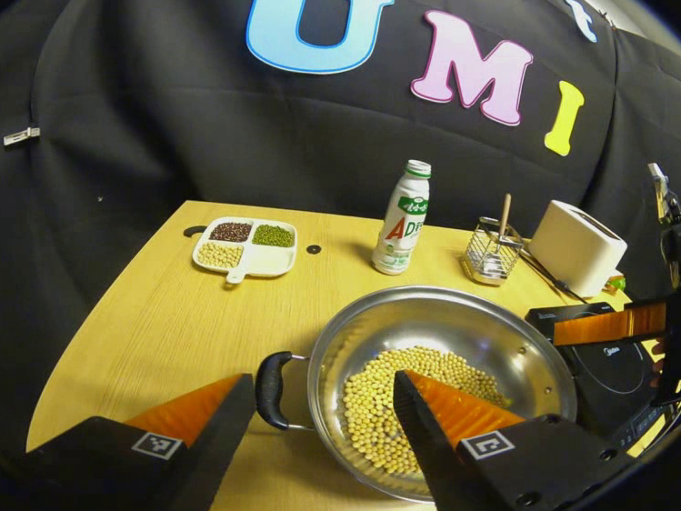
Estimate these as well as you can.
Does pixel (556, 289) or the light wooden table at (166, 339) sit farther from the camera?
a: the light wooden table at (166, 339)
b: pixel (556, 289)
b: pixel (556, 289)
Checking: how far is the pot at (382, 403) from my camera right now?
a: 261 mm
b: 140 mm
a: 261 mm
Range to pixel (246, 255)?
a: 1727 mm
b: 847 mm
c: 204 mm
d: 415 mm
d: 415 mm
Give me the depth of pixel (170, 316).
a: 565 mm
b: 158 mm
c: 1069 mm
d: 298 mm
d: 298 mm
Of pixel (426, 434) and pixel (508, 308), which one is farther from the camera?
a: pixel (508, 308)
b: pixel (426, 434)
a: pixel (508, 308)
